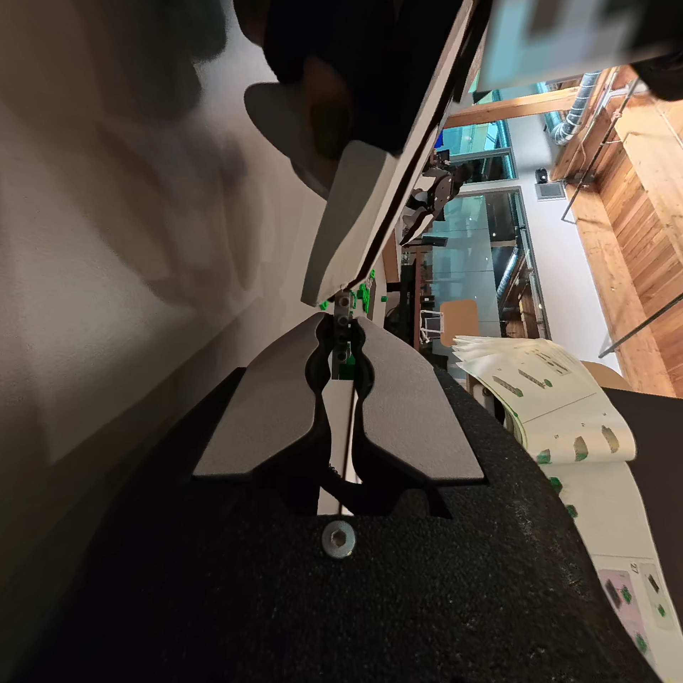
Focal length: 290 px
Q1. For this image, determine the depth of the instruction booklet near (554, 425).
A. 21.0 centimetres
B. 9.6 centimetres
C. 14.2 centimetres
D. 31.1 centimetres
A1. D.

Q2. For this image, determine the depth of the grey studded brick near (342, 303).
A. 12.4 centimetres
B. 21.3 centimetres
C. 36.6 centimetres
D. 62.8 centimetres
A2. A.

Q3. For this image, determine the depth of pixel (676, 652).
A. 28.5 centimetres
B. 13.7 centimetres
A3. A.

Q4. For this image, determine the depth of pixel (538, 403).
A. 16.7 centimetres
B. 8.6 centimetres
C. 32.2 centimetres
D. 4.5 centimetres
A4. C.

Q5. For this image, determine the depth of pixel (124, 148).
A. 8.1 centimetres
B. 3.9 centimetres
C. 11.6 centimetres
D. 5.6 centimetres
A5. A.

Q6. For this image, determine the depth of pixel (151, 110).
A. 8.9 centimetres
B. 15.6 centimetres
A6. A.

